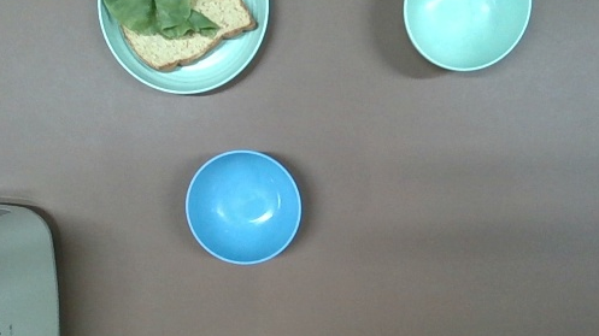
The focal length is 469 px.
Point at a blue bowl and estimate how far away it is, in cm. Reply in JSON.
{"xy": [244, 207], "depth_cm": 58.8}
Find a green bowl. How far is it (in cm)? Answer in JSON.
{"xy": [467, 5], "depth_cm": 53.8}
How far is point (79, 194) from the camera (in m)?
0.60
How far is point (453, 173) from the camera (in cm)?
57.8
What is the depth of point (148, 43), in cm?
54.5
